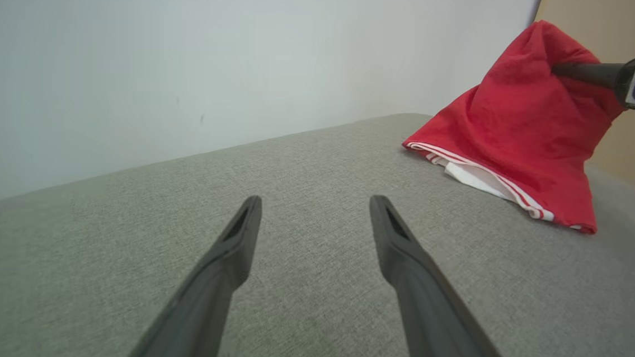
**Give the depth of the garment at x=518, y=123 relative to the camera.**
Around 31.3 cm

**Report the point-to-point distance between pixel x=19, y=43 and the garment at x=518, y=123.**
Around 61.0 cm

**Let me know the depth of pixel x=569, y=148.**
Around 28.9 cm

